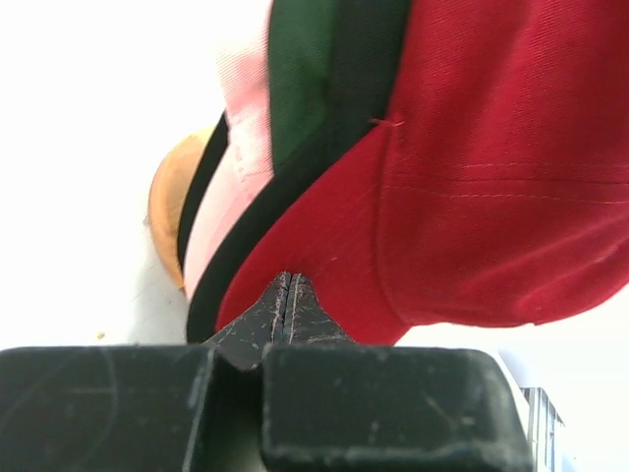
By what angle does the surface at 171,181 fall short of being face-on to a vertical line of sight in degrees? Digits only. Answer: 12
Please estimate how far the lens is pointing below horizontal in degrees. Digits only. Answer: 39
